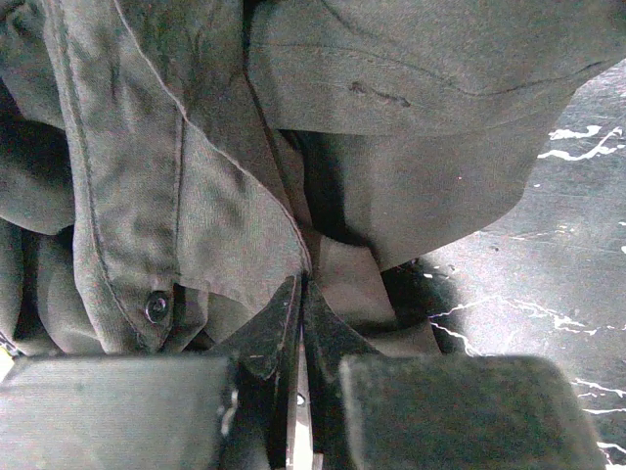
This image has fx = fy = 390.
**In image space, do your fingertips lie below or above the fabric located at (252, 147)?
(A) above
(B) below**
(B) below

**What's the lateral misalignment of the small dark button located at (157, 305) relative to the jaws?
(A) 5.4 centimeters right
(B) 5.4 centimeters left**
(B) 5.4 centimeters left

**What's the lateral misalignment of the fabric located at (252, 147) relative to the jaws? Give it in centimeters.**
1.5 centimeters left

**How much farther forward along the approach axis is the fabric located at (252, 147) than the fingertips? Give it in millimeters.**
18 millimeters

